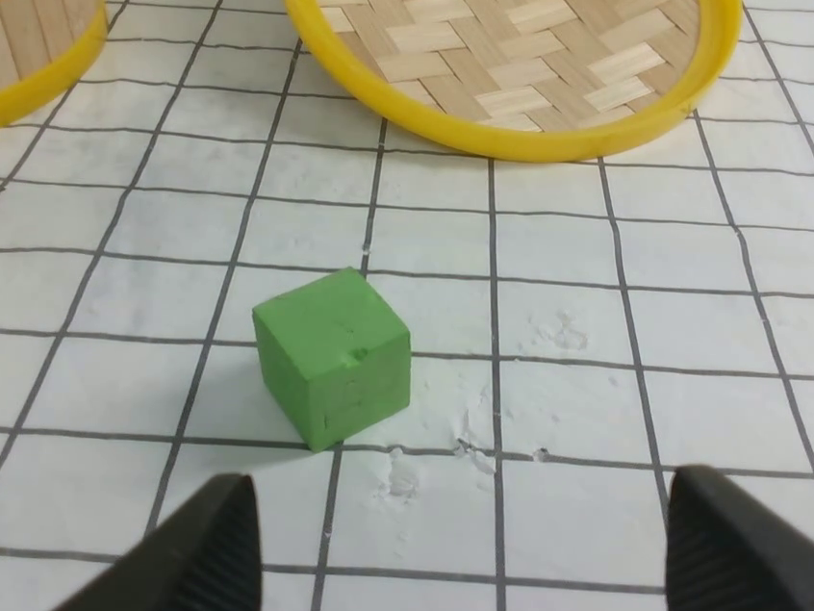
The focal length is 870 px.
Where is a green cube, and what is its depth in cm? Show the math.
Pixel: (328, 327)
Opposite edges: (301, 287), (370, 424)
Apparent size = sqrt((370 - 301)**2 + (424 - 287)**2) = 153 px
Real size ~ 4.6 cm
Distance = focal length * real size / apparent size = 870 * 4.6 / 153 = 26.2 cm
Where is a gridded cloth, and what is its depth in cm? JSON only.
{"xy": [722, 298], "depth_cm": 31.8}
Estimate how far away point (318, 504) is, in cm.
24.8
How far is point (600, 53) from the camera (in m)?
0.424
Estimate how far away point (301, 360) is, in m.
0.241
